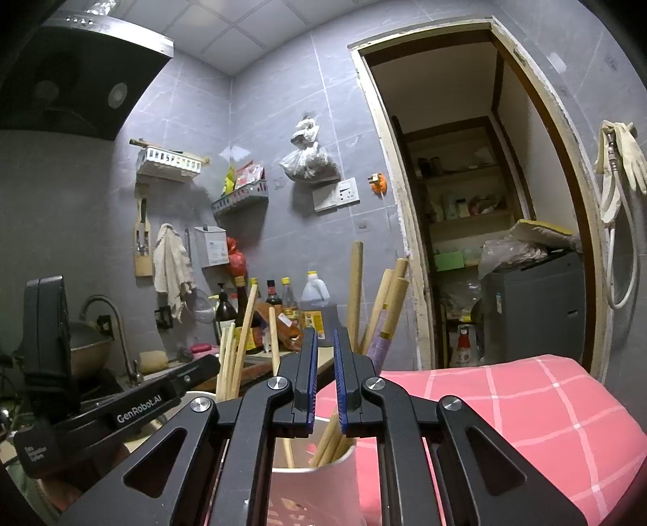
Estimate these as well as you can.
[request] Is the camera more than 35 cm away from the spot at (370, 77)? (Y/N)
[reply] Y
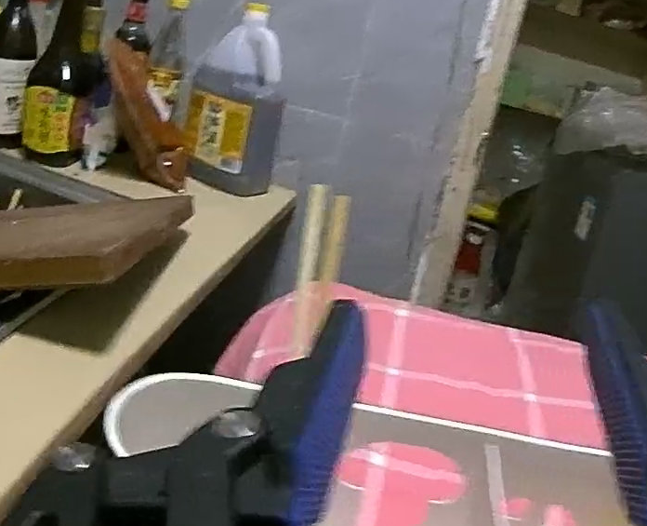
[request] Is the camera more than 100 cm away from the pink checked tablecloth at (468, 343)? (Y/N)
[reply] N
